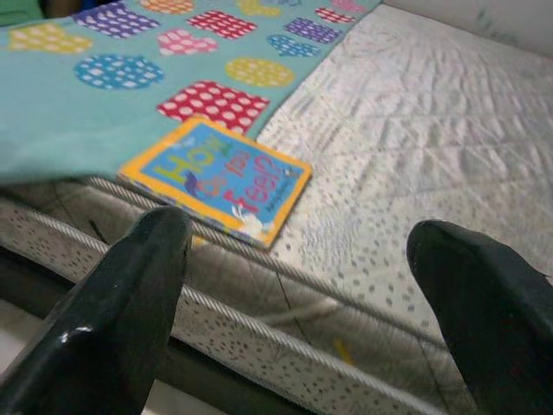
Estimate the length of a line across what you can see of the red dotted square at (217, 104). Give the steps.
Real size ≈ 13.9 cm
Edge pixels: (172, 96), (260, 113)
Size in the image = √((260 - 172)² + (113 - 96)²) = 90 px
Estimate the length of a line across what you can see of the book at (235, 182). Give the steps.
Real size ≈ 18.7 cm
Edge pixels: (155, 144), (290, 209)
Size in the image = √((290 - 155)² + (209 - 144)²) = 150 px
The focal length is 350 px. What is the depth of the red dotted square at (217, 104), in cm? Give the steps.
Distance from the camera = focal length × real size / size in the image = 350 × 13.9 / 90 = 54.1 cm
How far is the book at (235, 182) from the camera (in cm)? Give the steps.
Distance from the camera = focal length × real size / size in the image = 350 × 18.7 / 150 = 43.6 cm
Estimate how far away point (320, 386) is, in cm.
40.4
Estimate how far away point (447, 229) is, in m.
0.088
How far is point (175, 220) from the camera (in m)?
0.091
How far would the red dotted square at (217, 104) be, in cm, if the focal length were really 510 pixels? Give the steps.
Distance from the camera = focal length × real size / size in the image = 510 × 13.9 / 90 = 78.8 cm
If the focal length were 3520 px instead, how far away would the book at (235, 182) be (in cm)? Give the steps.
Distance from the camera = focal length × real size / size in the image = 3520 × 18.7 / 150 = 438.8 cm
